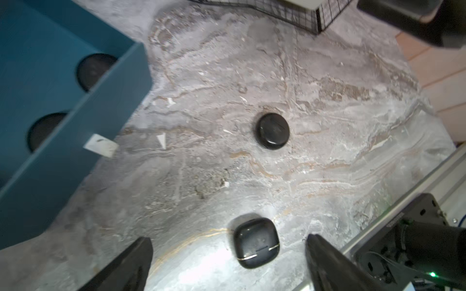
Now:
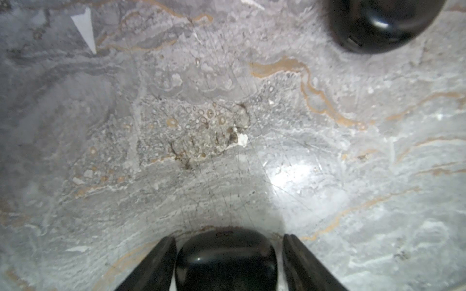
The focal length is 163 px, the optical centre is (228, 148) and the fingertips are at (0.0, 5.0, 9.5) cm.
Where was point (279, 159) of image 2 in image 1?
[243, 192]
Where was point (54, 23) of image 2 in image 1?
[149, 138]
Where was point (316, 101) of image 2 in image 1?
[255, 167]
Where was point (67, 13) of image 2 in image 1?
[155, 134]
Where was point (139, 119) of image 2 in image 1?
[181, 176]
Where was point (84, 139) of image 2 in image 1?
[154, 186]
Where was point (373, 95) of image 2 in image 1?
[277, 164]
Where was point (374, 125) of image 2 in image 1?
[280, 176]
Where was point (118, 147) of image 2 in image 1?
[170, 189]
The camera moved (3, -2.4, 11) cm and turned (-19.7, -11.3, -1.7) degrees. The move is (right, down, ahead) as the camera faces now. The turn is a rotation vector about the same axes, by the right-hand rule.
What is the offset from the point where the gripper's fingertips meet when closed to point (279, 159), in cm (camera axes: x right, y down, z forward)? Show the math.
Same point in image 1: (243, 192)
Lens distortion: small, but non-square pixels can throw off triangulation
Depth by eye ≈ 9.1 cm
Right of the camera = (x - centre x) * depth / focal length = (279 - 228) * 9.1 / 163 = 2.8 cm
Down from the camera = (y - centre y) * depth / focal length = (159 - 148) * 9.1 / 163 = 0.6 cm
Offset = (right, down, depth) - fingertips = (2.8, 0.6, 9.1) - (0.0, 5.0, 9.5) = (2.8, -4.4, -0.4) cm
Would the fingertips close on that exact spot? no
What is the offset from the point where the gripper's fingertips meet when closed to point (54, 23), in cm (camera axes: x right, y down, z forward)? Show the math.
Same point in image 1: (149, 138)
Lens distortion: small
With the camera's turn undone = (149, 138) rotated by (19.7, 11.3, 1.7) degrees = (182, 79)
Parallax in x = 182 - 54 = 128 px
Pixels from centre = 182 - 228 = -46 px
Depth = (focal length * move right - pixels from centre * move ahead) / parallax = (163 * 3 - (-46) * 11) / 128 = (489 - (-506)) / 128 = 995 / 128 = 7.8 cm
Right of the camera ≈ -8.3 cm
Down from the camera ≈ -5.6 cm
Offset = (right, down, depth) - fingertips = (-8.3, -5.6, 7.8) - (0.0, 5.0, 9.5) = (-8.3, -10.6, -1.7) cm
Would the fingertips close on that exact spot? no
